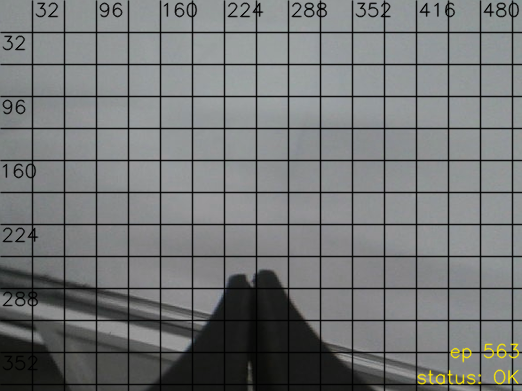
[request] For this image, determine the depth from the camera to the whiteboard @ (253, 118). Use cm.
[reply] 20.5 centimeters
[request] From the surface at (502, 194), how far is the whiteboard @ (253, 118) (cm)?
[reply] 12.2 centimeters
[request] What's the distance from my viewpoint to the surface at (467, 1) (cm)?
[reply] 15.8 centimeters
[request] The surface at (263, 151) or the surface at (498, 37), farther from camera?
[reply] the surface at (263, 151)
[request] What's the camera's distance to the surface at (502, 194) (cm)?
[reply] 20.7 centimeters
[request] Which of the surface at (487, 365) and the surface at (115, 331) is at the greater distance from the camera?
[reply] the surface at (115, 331)
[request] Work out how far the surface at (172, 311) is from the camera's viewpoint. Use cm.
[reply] 30.7 centimeters
